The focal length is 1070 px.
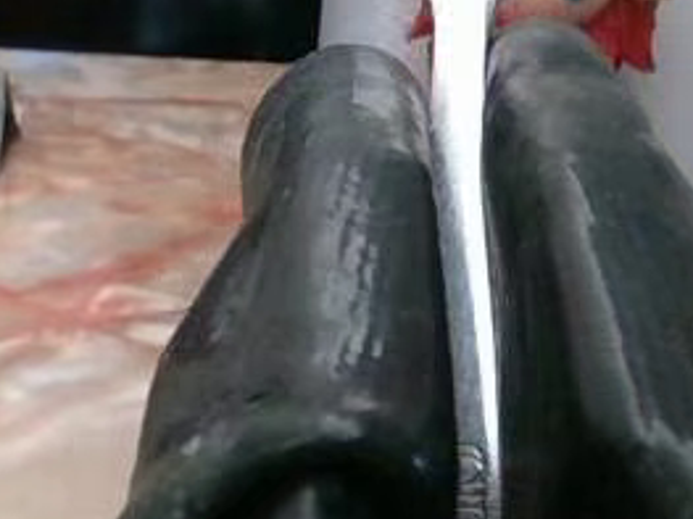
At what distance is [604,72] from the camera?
0.304ft

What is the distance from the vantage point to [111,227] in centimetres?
58.0

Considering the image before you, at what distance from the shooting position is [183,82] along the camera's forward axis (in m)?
0.886

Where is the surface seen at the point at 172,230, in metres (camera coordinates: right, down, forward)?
(-0.093, -0.015, 0.584)

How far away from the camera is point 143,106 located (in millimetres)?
806

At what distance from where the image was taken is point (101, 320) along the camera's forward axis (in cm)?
47.9

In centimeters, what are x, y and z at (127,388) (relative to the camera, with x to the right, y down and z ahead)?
(-8.5, 5.1, 42.7)

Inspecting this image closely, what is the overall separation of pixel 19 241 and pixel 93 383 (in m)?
0.150

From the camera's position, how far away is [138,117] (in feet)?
2.545

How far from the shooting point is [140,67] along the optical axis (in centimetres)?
91.7

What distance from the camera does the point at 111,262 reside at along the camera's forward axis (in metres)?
0.537

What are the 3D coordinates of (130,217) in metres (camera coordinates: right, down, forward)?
(-0.118, -0.023, 0.594)

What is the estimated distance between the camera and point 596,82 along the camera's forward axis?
89 millimetres
